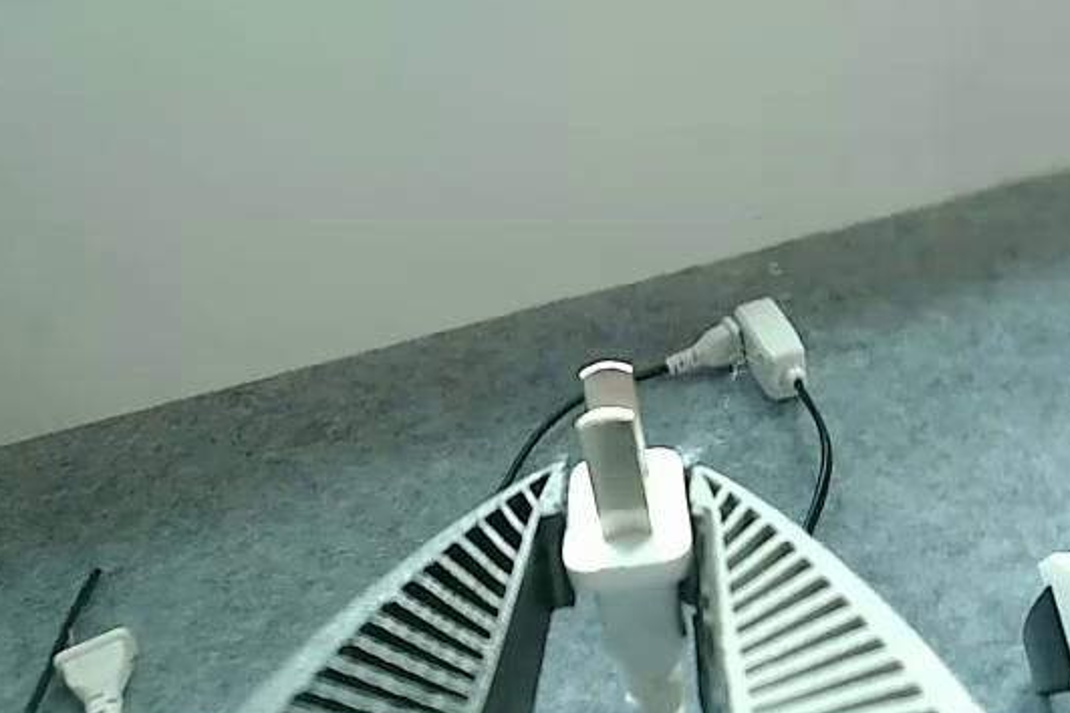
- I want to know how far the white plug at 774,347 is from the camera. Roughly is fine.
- 0.42 meters
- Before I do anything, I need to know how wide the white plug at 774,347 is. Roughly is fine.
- 0.03 meters
